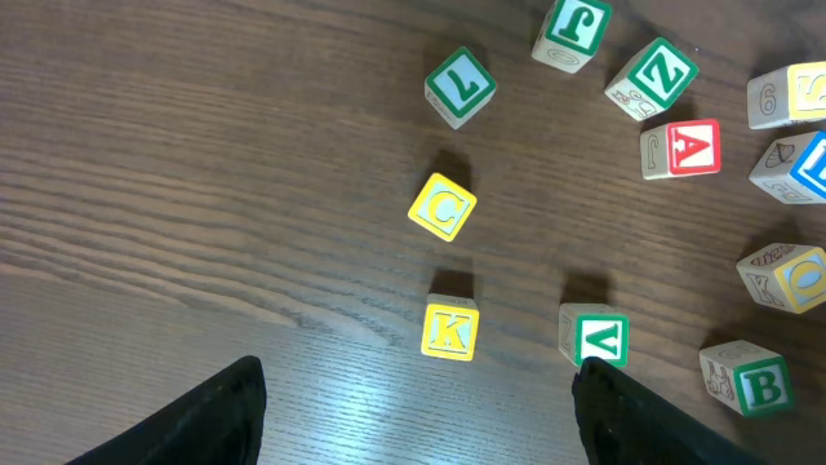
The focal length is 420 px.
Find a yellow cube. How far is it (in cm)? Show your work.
Location: (445, 202)
Opposite edges: (420, 193), (464, 221)
Size in pixels = √((464 − 420)² + (221 − 193)²) = 52 px
True size ≈ 3.0 cm
Distance from the camera = focal length × true size / size in pixels = 420 × 3.0 / 52 = 24.2 cm
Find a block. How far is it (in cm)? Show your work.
Location: (746, 379)
Opposite edges: (738, 341), (755, 414)
Size in pixels = √((755 − 738)² + (414 − 341)²) = 75 px
True size ≈ 4.2 cm
Distance from the camera = focal length × true size / size in pixels = 420 × 4.2 / 75 = 23.5 cm
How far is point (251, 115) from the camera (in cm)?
26.6
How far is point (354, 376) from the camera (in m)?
0.273
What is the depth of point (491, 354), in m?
0.270
